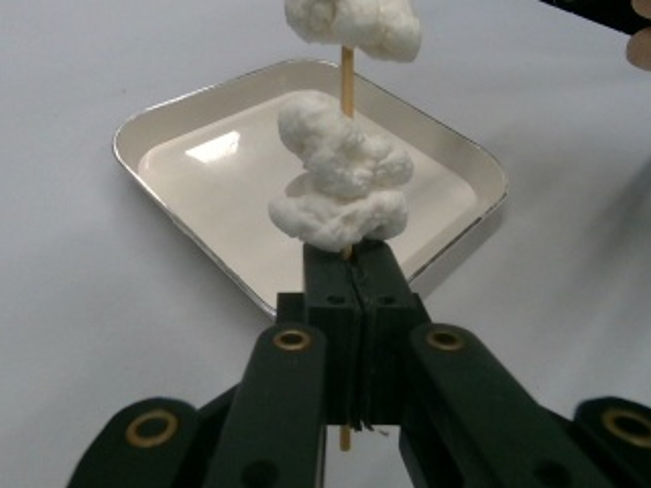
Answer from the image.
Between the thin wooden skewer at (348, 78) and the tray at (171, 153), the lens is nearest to the thin wooden skewer.
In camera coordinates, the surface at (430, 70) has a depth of 328 millimeters.
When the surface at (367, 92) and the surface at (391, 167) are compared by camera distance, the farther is the surface at (367, 92).
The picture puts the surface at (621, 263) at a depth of 220 millimeters.
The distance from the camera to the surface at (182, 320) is 162 millimeters.
